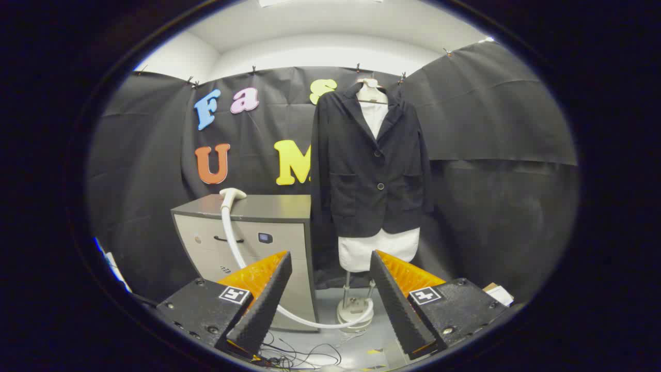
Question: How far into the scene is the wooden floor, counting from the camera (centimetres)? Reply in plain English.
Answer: I can't spot any wooden floor.

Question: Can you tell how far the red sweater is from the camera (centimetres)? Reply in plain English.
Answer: I don't see any red sweater in this image.

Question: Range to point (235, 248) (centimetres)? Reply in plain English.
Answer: About 35.3 cm.

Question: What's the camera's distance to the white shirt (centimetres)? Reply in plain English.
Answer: Somewhere near 55.6 cm.

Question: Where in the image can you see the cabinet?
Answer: (258, 232)

